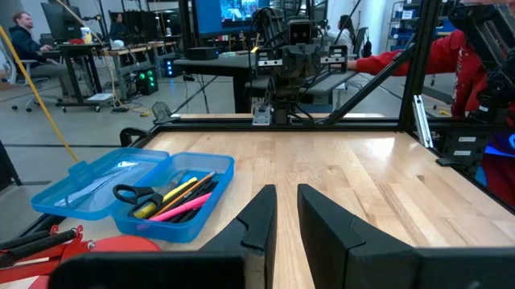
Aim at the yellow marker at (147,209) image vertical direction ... Down.
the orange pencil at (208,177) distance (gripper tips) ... 16 inches.
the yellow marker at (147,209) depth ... 17 inches.
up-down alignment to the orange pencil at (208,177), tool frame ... 7 inches down.
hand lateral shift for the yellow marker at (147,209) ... 8 inches to the left.
